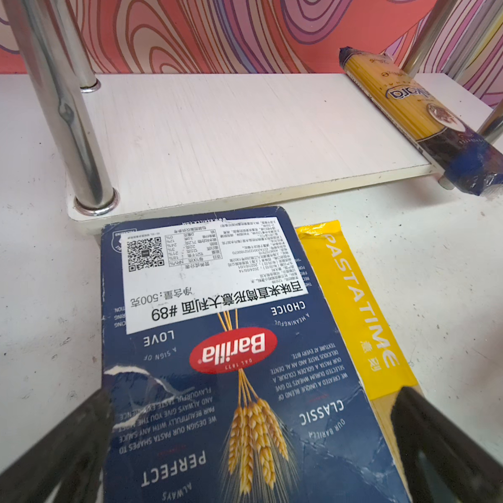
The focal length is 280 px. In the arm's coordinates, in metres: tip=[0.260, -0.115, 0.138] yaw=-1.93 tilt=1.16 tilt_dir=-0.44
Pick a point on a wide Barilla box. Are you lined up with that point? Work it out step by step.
Wide Barilla box: pixel (245, 418)
Where the gripper would land if lowered vertically: (229, 432)
Error right in the image ≈ 0.008 m
Error up in the image ≈ 0.006 m
Image right, in the arm's axes = (cos(yaw), sin(yaw)) = (cos(-1.93), sin(-1.93)) = (-0.352, -0.936)
Image up, in the arm's axes = (-sin(yaw), cos(yaw)) = (0.936, -0.352)
Move = error right × image right + error up × image up = 0.008 × (-0.352, -0.936) + 0.006 × (0.936, -0.352) = (0.003, -0.010) m
New position = tip + move = (0.260, -0.115) + (0.003, -0.010) = (0.263, -0.125) m
Distance to move = √(0.003² + (-0.010)²) = 0.010 m
Lined up (within 0.02 m)? 0.010 < 0.02, so yes
